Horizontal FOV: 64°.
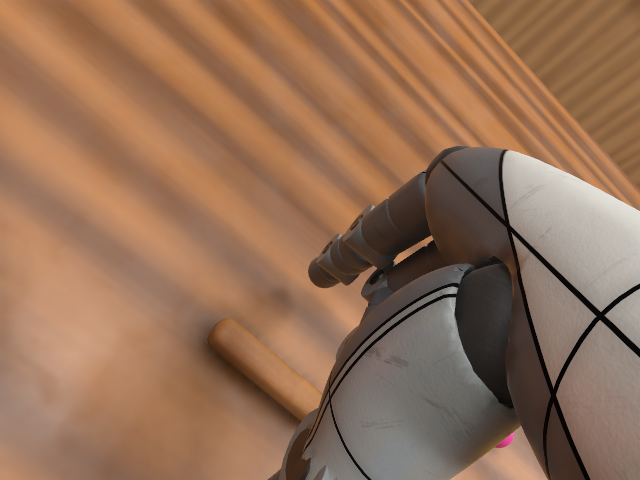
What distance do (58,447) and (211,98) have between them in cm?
18.0

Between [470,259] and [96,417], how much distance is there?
0.450 ft

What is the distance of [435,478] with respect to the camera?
0.092 m

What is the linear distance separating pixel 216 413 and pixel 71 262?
0.078 m

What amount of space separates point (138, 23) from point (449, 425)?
0.838 ft

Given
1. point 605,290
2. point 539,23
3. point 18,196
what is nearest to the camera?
point 605,290

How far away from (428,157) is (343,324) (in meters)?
0.178

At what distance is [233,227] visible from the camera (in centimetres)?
24.2

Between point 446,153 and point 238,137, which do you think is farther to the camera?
point 238,137

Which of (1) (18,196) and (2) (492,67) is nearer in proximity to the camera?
(1) (18,196)

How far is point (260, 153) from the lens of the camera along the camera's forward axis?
0.276 metres

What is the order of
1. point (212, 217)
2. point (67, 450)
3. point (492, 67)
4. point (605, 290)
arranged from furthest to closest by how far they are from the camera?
point (492, 67) → point (212, 217) → point (67, 450) → point (605, 290)

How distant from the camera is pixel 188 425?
0.616 ft

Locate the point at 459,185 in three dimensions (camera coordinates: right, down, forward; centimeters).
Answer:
(3.0, -1.2, 11.2)

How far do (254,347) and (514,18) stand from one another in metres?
1.320

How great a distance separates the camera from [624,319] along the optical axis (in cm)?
6.2

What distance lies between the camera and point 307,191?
285mm

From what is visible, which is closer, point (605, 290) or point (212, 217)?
point (605, 290)

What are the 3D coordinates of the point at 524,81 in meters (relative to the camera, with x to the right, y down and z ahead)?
(0.239, -0.185, 0.602)

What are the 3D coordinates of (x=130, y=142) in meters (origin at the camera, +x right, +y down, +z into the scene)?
(-0.084, -0.043, 0.228)

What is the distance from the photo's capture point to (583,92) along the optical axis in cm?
133.3

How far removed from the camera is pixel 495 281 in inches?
3.33

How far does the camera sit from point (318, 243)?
271mm
